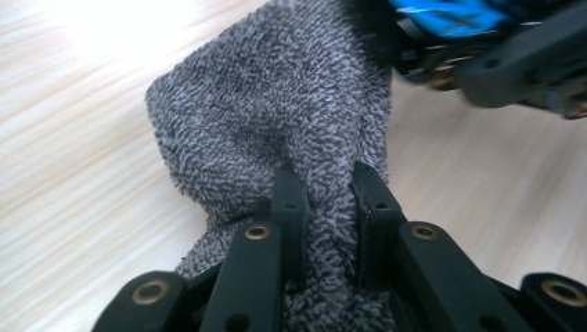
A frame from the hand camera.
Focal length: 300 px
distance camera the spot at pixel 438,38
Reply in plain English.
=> The spot at pixel 438,38 lies at roughly 3.3 in from the camera.
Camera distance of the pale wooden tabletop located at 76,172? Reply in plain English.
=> The distance between the lens and the pale wooden tabletop located at 76,172 is 5.9 in.
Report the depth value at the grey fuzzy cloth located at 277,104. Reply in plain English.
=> In camera coordinates, the grey fuzzy cloth located at 277,104 has a depth of 3.5 in.
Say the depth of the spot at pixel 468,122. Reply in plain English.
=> The scene depth at the spot at pixel 468,122 is 8.0 in.
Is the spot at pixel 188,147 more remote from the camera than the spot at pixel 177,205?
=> no
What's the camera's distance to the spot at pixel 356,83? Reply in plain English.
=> Looking through the camera, the spot at pixel 356,83 is about 3.6 in away.
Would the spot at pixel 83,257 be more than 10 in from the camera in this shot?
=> no
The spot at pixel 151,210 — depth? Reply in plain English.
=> The spot at pixel 151,210 is at a depth of 5.8 in.
